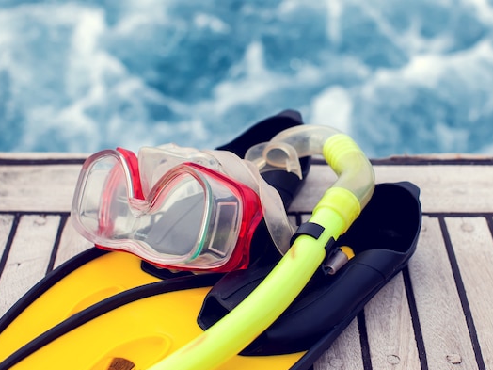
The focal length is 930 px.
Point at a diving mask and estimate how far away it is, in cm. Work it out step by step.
Location: (167, 207)
Edges: (77, 188), (256, 226)
Apparent span = sqrt((256 - 77)**2 + (226 - 188)**2) = 183 px
True span ~ 15.8 cm
Distance = focal length * true span / apparent span = 930 * 15.8 / 183 = 80.3 cm
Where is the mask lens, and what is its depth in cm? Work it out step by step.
Location: (103, 196)
Edges: (98, 234), (108, 154)
Apparent span = sqrt((108 - 98)**2 + (234 - 154)**2) = 81 px
True span ~ 7.1 cm
Distance = focal length * true span / apparent span = 930 * 7.1 / 81 = 81.5 cm
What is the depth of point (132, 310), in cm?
78.3
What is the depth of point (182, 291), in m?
0.799
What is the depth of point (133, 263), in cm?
82.4
